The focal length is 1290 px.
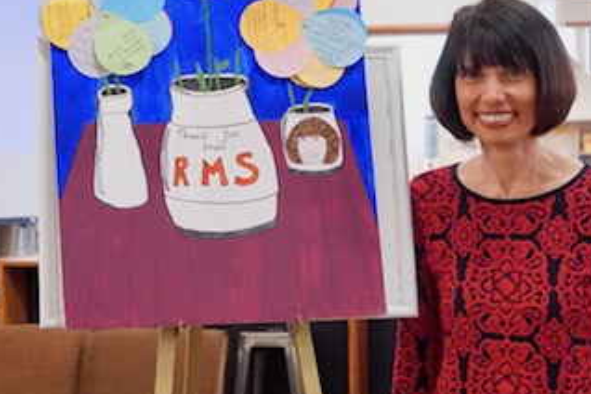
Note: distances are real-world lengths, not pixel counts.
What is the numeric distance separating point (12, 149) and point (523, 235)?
24.5ft

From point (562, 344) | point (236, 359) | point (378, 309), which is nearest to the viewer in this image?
point (562, 344)

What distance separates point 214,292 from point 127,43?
0.45 meters

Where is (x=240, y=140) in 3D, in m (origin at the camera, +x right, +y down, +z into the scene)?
(-0.09, -0.10, 2.19)

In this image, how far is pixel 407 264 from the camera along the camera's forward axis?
1895 millimetres

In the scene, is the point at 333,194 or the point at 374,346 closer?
the point at 333,194

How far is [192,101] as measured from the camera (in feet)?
7.20

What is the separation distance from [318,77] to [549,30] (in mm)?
541

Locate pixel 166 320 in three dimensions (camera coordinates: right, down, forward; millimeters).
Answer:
(-211, 202, 2109)

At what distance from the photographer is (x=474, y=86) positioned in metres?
1.77

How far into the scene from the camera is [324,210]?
2.18 m

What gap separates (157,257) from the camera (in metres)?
2.14

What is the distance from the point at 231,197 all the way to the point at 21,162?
708 cm

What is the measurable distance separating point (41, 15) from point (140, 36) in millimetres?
166

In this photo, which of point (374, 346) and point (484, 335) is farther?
point (374, 346)

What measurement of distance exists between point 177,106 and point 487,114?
25.0 inches

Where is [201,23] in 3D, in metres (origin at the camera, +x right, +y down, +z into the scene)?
(-0.16, -0.30, 2.21)

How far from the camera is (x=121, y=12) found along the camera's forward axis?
2.19 meters

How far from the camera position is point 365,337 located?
5950mm

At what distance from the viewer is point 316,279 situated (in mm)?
2152

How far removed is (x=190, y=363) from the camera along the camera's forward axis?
228 centimetres

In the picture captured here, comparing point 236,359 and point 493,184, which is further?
point 236,359

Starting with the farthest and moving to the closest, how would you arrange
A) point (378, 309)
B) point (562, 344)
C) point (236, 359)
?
point (236, 359) > point (378, 309) > point (562, 344)
